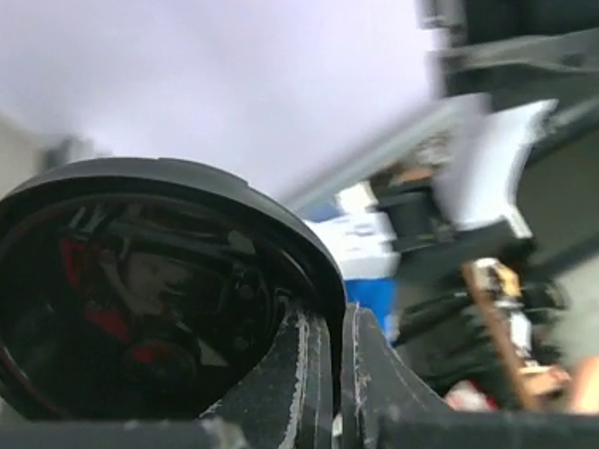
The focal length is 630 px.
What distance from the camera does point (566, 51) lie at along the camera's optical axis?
0.939 ft

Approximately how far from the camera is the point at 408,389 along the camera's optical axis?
89 mm

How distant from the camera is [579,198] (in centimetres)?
451.5

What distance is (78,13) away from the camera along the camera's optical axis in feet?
2.371

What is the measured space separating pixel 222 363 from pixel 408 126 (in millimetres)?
767

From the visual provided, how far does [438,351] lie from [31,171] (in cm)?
346.7

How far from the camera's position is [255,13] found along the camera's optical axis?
0.755 meters

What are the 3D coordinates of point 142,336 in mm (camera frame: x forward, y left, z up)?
(160, 39, -28)

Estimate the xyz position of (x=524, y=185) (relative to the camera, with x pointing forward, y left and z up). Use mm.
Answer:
(4723, -1743, 302)

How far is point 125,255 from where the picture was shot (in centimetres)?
15.0

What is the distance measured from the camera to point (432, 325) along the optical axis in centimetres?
392.6

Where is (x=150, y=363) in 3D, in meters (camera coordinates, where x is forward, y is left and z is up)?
(0.164, 0.038, -0.036)

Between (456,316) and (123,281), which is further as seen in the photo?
(456,316)

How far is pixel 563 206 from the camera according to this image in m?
4.548

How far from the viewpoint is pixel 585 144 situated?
460.9cm

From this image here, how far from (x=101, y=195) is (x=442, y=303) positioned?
154.95 inches

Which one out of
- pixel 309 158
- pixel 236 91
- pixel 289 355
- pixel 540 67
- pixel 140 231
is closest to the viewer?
pixel 289 355

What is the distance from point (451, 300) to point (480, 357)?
0.397 meters

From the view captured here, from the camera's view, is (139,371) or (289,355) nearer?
(289,355)

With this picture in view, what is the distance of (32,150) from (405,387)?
29.43 inches

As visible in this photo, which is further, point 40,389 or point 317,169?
point 317,169

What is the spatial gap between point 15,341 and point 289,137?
0.757 meters

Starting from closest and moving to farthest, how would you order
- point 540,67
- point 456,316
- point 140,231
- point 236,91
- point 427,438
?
1. point 427,438
2. point 140,231
3. point 540,67
4. point 236,91
5. point 456,316
